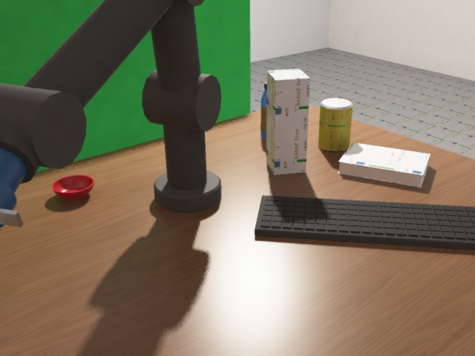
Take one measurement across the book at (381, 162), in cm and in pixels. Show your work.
Real span ≈ 17.4 cm
Endpoints: (342, 156), (426, 170)
Span in the image = √((426 - 342)² + (170 - 156)²) = 85 px
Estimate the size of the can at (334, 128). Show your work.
Real span ≈ 12.3 cm
Endpoints: (333, 152), (336, 99)
Span in the image = √((336 - 333)² + (152 - 99)²) = 53 px
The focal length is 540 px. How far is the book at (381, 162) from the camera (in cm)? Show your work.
Distance = focal length × real span / span in the image = 540 × 17.4 / 85 = 110.5 cm
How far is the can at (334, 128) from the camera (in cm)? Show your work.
Distance = focal length × real span / span in the image = 540 × 12.3 / 53 = 125.3 cm
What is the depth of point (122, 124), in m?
1.538
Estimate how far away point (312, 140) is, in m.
1.324
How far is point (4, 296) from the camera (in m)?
0.789
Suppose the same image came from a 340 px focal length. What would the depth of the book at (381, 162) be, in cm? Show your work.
Distance = focal length × real span / span in the image = 340 × 17.4 / 85 = 69.6 cm
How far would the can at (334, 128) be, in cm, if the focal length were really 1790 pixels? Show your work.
Distance = focal length × real span / span in the image = 1790 × 12.3 / 53 = 415.4 cm
